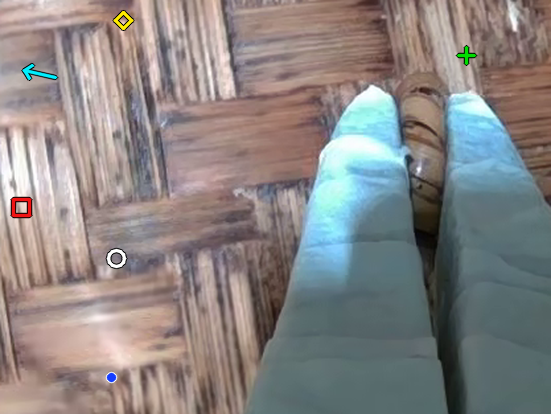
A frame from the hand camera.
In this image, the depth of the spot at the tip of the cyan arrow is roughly 138 millimetres.
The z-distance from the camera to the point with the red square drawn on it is 138 millimetres.
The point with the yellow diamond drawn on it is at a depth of 139 millimetres.
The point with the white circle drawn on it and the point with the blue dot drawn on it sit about 18 millimetres from each other.
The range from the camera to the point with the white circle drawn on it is 137 millimetres.
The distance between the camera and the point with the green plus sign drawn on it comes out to 141 millimetres.
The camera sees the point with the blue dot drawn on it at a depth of 137 millimetres.
